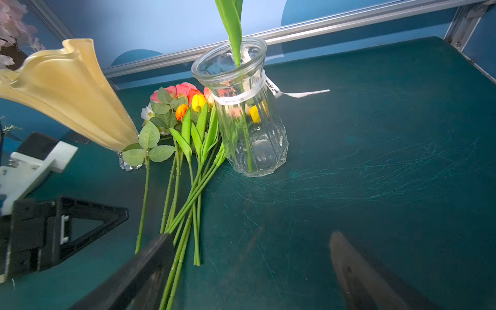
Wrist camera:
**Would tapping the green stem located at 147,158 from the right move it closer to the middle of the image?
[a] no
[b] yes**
a

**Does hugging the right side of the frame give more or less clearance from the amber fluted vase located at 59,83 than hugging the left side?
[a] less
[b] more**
b

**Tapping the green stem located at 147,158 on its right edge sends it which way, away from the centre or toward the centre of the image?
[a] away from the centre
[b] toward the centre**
a

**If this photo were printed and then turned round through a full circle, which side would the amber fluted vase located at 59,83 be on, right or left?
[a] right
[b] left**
b

